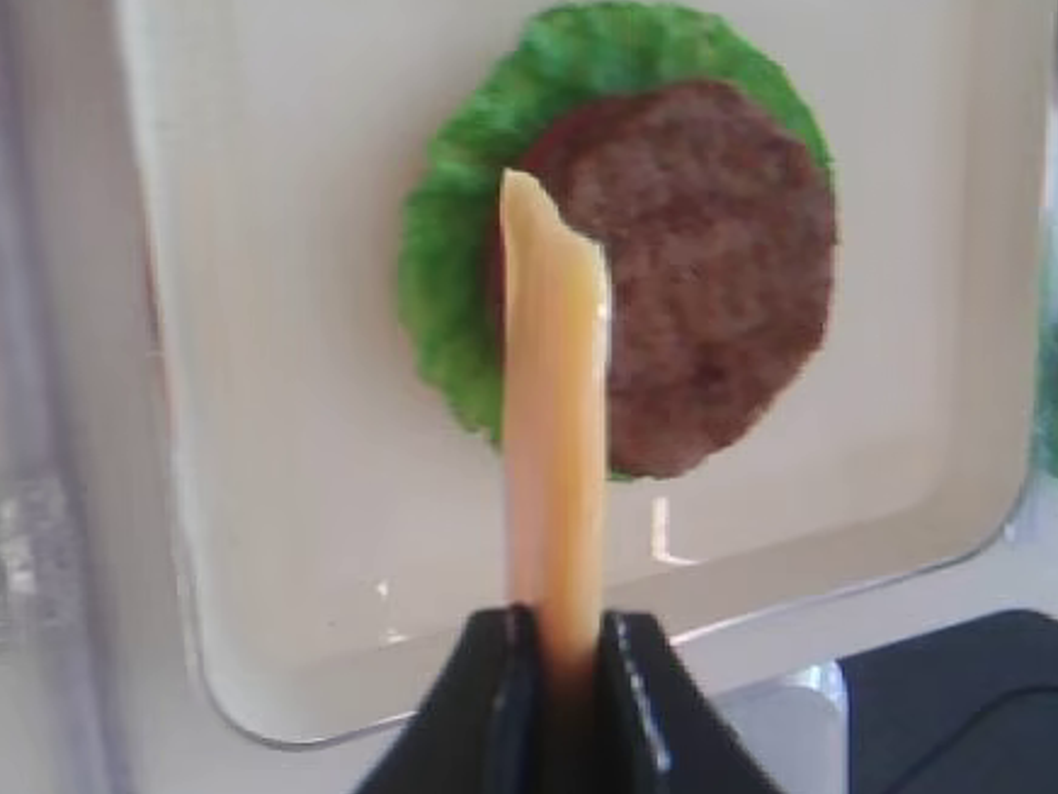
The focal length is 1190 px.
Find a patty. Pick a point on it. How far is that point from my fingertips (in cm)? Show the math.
Where the fingertips would meet: pixel (566, 661), depth ≈ 12.1 cm
Patty: pixel (707, 202), depth ≈ 27.9 cm
Ahead = object depth - fingertip depth = 27.9 - 12.1 = 15.8 cm
Right of the fingertips ≈ 3.4 cm
Down from the fingertips ≈ -7.1 cm
Distance = √(ahead² + right² + down²) = √(15.8² + 3.4² + (-7.1)²) = 17.7 cm
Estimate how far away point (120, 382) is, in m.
0.270
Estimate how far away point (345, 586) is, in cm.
30.7
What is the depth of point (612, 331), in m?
0.276
